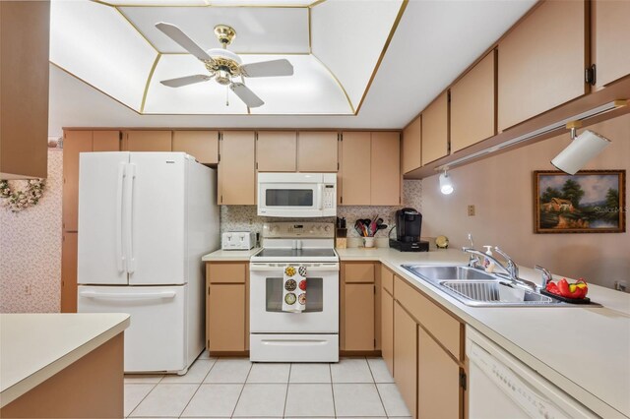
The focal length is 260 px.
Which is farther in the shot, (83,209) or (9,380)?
(83,209)

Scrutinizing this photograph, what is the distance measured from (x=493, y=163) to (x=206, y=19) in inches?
94.7

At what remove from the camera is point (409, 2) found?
1.06 metres

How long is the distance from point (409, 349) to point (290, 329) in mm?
1029

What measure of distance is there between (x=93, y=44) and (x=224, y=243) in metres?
1.82

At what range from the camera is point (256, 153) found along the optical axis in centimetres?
268

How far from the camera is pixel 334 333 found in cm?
223

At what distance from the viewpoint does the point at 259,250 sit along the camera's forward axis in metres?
2.68

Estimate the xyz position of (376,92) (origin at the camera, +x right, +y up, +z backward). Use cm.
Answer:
(45, 85, -185)

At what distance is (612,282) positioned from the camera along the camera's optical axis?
1.49m

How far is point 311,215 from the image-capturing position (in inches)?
97.1

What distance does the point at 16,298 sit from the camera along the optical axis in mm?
3016

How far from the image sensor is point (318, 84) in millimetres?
2236

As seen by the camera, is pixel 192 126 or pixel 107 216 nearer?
pixel 107 216

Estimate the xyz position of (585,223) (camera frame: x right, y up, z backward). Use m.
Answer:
(1.76, -0.09, -1.66)

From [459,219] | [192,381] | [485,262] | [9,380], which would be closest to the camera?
[9,380]

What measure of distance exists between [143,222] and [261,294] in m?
1.13

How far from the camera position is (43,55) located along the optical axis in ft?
2.30

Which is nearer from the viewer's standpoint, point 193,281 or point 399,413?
point 399,413

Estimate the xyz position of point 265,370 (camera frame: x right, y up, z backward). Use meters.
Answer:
(-0.42, -1.35, -2.14)

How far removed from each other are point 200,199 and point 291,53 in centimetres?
150

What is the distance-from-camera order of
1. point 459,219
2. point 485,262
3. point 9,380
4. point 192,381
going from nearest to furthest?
point 9,380 → point 485,262 → point 192,381 → point 459,219

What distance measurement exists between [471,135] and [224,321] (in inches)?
94.3
